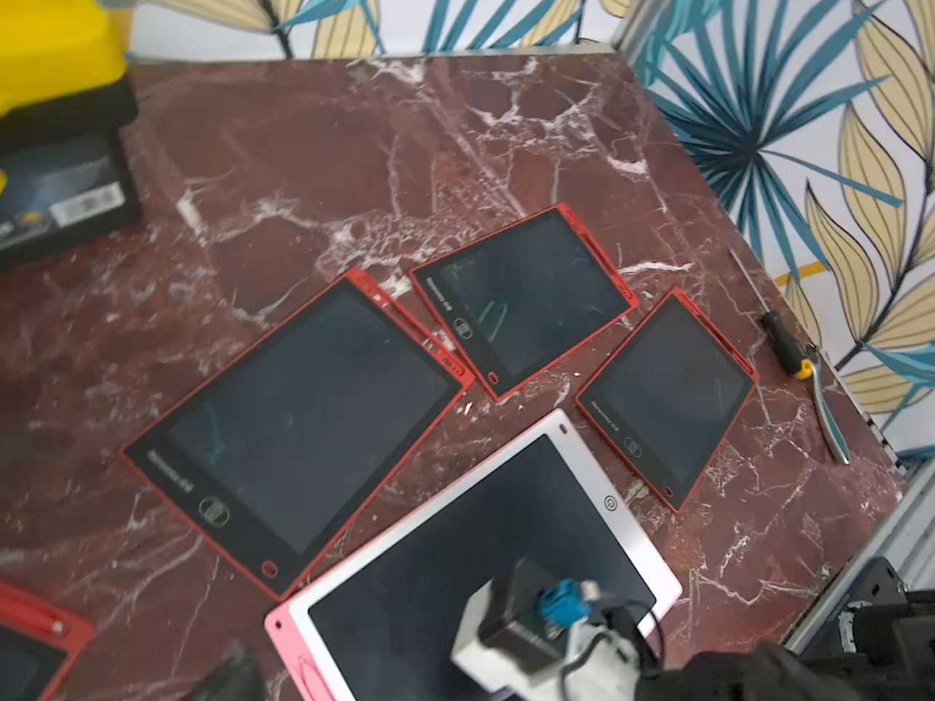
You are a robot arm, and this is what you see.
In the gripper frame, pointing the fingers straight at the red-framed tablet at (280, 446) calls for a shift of 6.5 inches to the left and 4.3 inches down.
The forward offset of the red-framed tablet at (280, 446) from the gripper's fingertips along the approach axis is 9.4 inches.
